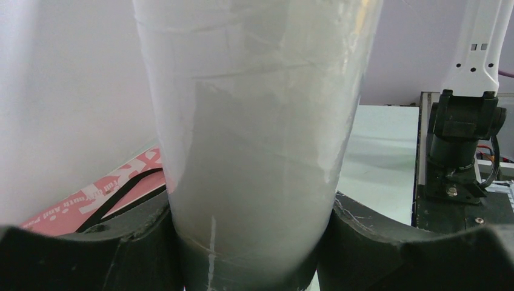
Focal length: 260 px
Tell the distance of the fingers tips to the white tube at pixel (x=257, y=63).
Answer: About 10.0 cm
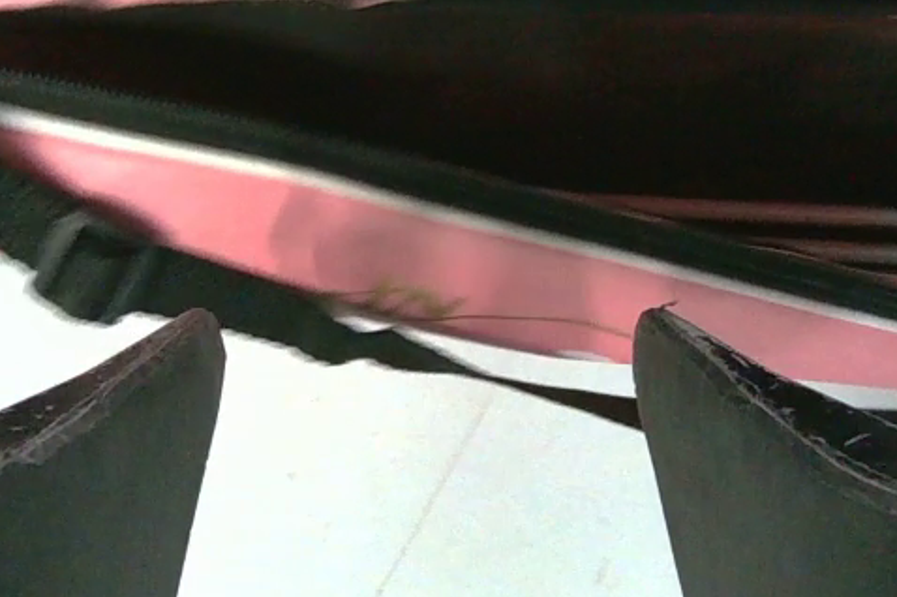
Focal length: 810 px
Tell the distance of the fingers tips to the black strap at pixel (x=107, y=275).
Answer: About 6.5 cm
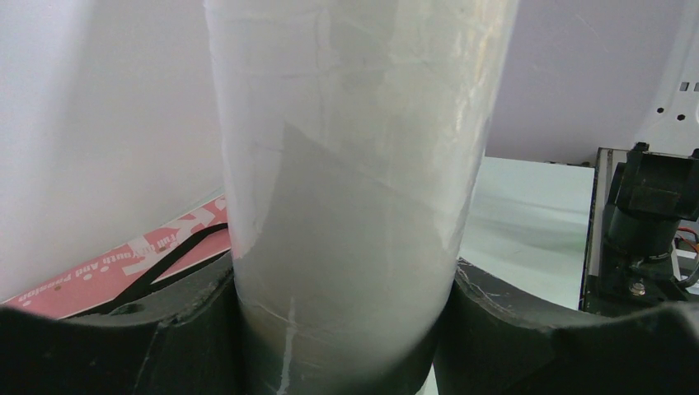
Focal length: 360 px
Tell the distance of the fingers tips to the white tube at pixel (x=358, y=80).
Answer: About 9.6 cm
